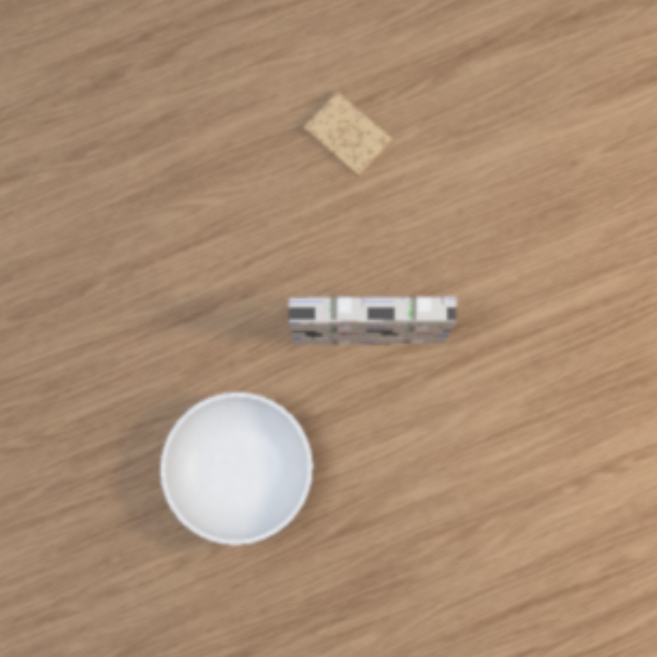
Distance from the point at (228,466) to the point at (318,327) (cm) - 14.9 cm
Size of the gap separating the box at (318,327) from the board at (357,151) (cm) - 13.0 cm
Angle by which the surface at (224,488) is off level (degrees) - 0 degrees
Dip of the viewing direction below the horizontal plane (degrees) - 79 degrees
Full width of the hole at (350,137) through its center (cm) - 2.2 cm
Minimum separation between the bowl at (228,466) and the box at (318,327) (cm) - 5.6 cm
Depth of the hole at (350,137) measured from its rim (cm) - 0.4 cm
